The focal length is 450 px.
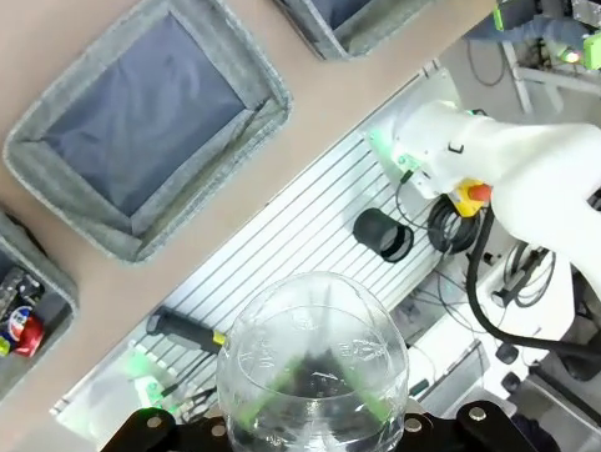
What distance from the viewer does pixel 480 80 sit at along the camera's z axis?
1.865 m

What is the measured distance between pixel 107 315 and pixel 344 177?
501 mm

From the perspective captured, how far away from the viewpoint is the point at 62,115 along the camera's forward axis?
47.1cm

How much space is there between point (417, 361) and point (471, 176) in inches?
18.27

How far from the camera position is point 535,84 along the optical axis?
6.519 ft

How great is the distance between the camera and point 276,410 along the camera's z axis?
0.331ft

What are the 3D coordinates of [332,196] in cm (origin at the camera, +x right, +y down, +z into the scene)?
(6.1, -5.7, 87.1)

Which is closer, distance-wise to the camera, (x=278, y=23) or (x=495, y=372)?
(x=278, y=23)

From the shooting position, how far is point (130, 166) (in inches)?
20.99

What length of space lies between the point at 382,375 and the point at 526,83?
2.283 meters

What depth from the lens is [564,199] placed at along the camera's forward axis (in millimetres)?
544

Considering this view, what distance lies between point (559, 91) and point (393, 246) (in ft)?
6.278

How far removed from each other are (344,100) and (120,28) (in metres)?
0.328

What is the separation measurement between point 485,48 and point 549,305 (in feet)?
3.936

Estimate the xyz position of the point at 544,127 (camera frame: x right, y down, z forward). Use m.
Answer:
(0.379, -0.157, 0.626)

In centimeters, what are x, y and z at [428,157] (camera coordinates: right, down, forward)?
(23.7, -12.8, 81.3)

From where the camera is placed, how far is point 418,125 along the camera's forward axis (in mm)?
824

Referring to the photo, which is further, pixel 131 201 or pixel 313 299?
pixel 131 201

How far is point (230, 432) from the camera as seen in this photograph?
0.334 feet

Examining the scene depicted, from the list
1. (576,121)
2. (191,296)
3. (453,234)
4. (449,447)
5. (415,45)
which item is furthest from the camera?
(576,121)

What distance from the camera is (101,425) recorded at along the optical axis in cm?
72.0

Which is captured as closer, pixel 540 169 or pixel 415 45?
pixel 540 169

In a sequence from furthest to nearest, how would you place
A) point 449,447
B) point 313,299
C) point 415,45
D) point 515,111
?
point 515,111 > point 415,45 > point 313,299 > point 449,447
